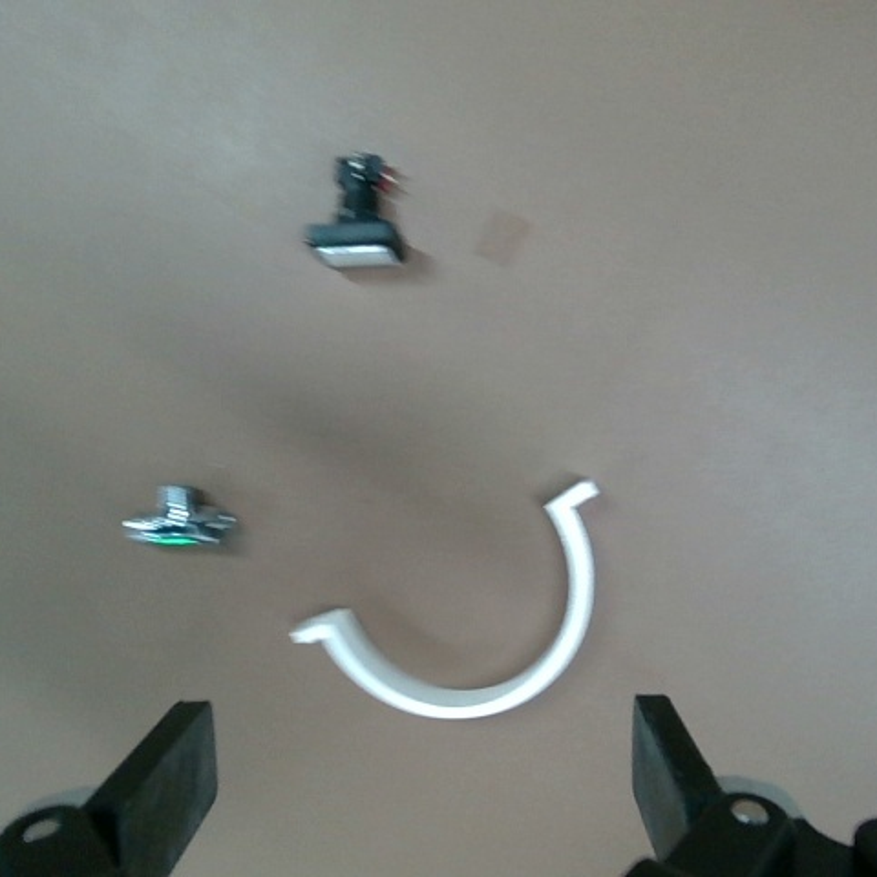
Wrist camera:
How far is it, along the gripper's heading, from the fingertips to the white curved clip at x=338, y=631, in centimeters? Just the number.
24.9

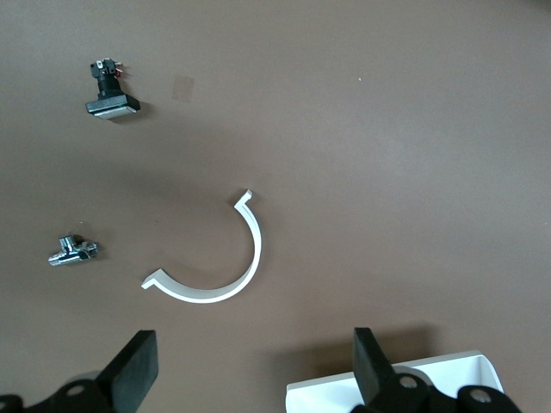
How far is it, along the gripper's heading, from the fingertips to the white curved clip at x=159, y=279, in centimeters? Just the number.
28.1

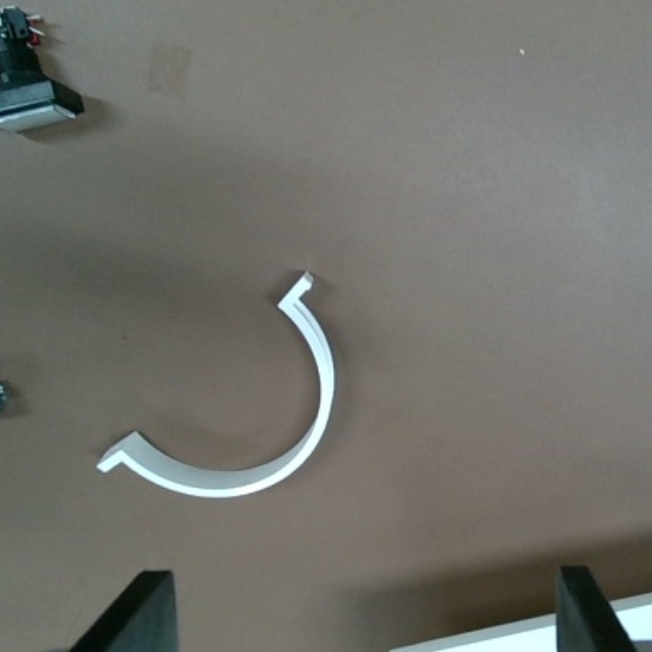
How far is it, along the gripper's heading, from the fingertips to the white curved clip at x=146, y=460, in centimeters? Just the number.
27.5

